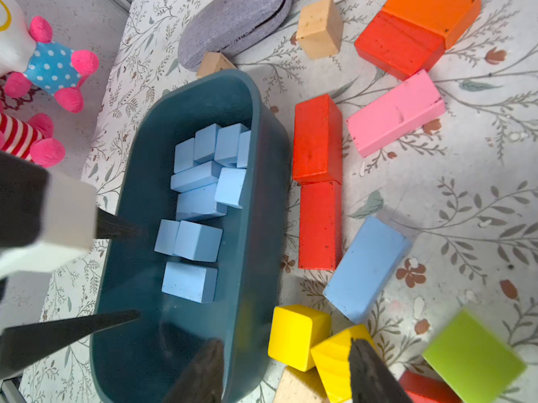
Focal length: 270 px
Query: From where this photo was taken, how far away is the pink bar, in meters?
Result: 0.186
Query: How far left or right should I steer the arm to line up with the grey pouch, in meters? Count left as positive.
Result: 0.052
Query: So is the pink bar left of the fingers, or right of them?
Result: right
Query: what's the forward distance to the grey pouch from the fingertips along the approach axis
(Unit: meters)
Result: 0.263
Query: If I want the jaws centered on the grey pouch vertically in the wrist view, how far up or down do I go, in meters? Use signs: + is up.
Result: 0.128
